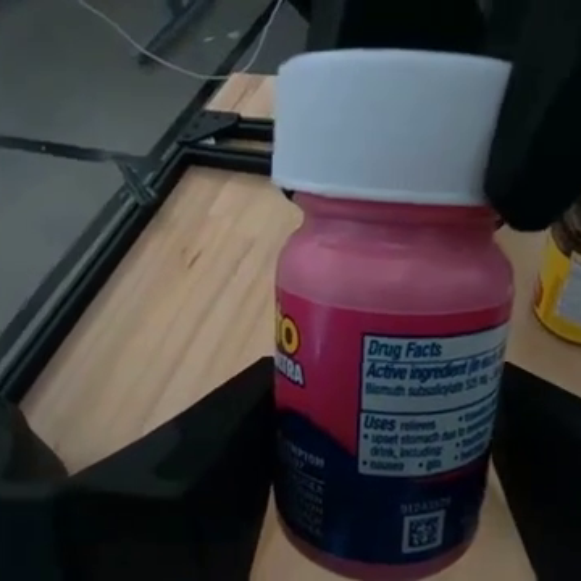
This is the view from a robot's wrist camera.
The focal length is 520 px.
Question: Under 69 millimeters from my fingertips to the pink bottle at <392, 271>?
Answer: yes

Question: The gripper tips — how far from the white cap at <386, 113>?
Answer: Around 61 millimeters, I'd say.

